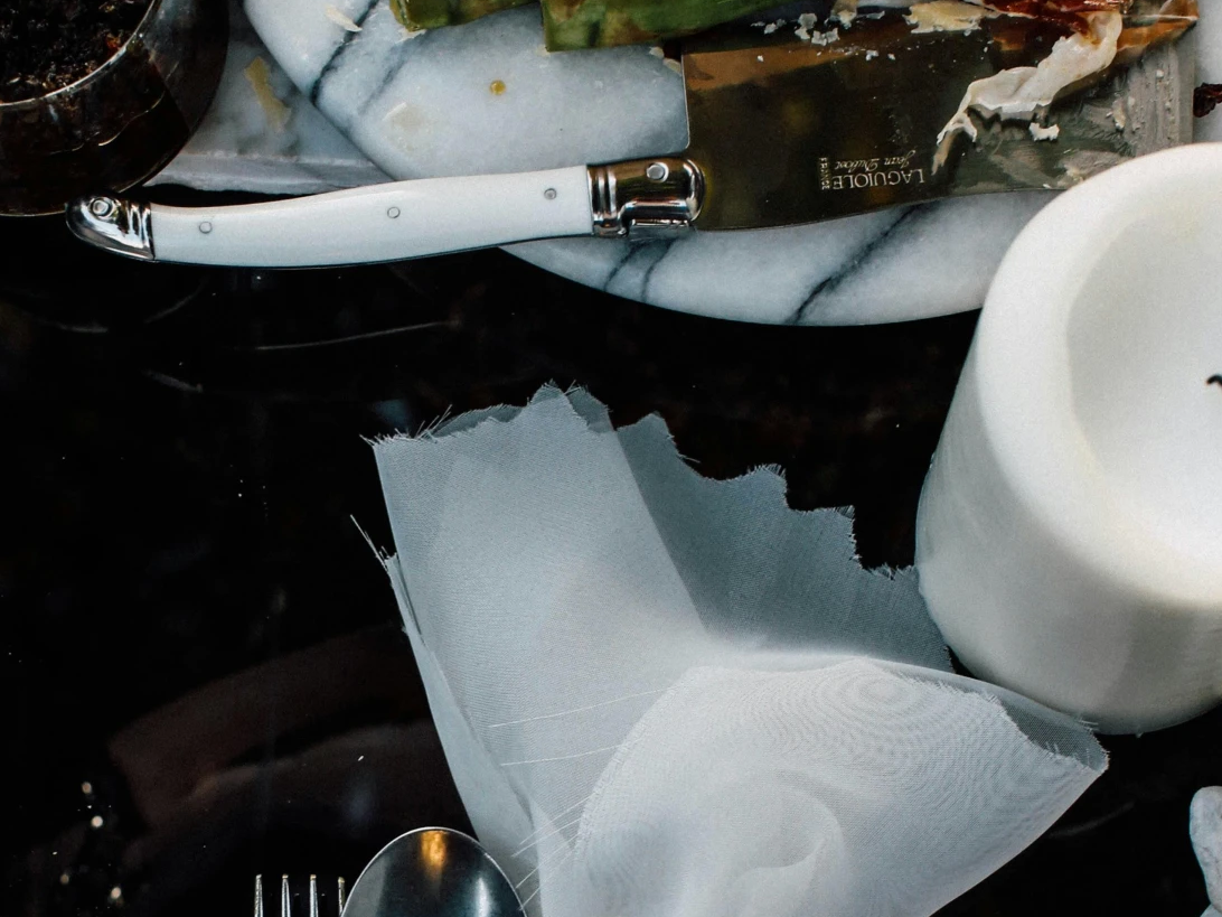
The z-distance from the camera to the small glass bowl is 547 mm.
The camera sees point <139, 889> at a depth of 600 mm.
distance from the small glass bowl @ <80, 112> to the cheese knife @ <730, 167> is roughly 130 mm
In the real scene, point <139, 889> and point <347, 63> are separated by 180 mm, point to point.
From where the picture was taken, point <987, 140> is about 557 mm away.
